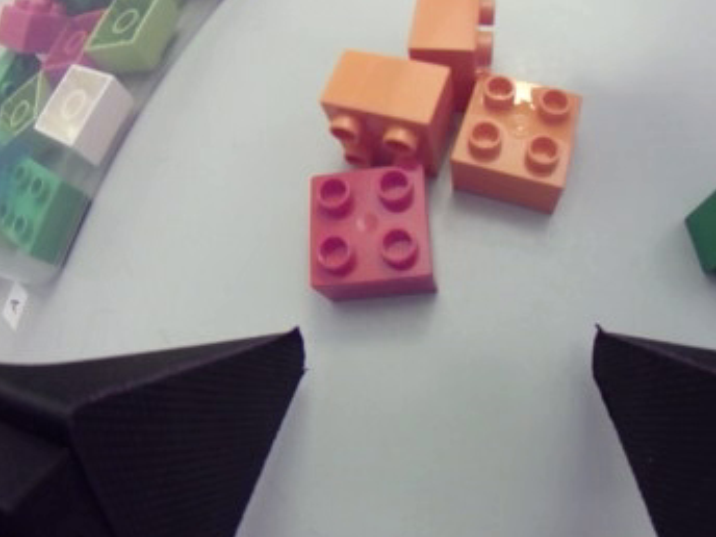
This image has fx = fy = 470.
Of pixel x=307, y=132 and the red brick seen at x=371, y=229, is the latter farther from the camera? no
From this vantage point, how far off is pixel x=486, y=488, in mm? 116 mm
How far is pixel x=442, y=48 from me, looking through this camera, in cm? 11.7 cm
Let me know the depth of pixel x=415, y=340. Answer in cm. 13.0 cm
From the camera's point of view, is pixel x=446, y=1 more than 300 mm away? no
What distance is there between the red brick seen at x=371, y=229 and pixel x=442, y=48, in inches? 2.1 in
